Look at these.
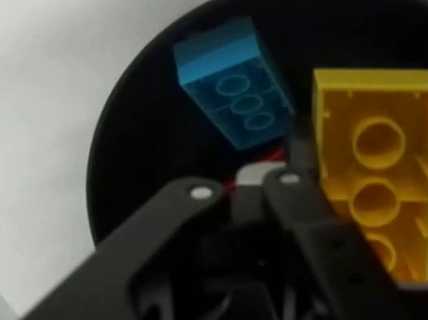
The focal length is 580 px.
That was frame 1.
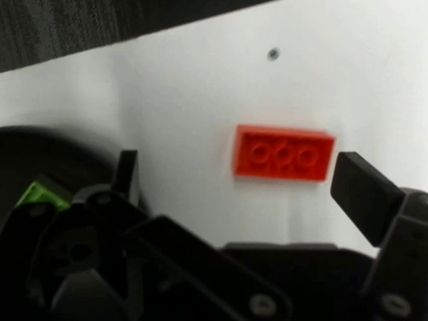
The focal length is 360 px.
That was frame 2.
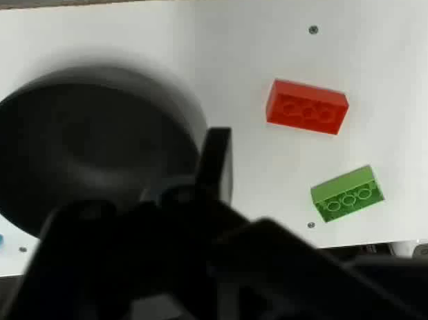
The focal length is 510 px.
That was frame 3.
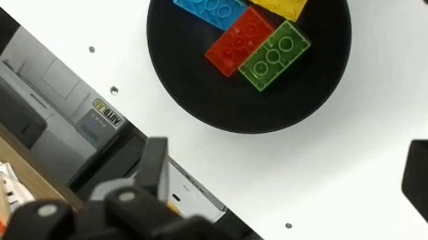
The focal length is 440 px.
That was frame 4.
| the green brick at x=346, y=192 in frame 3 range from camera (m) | 0.50 |
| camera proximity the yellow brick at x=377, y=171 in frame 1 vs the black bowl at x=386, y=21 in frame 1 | yellow brick |
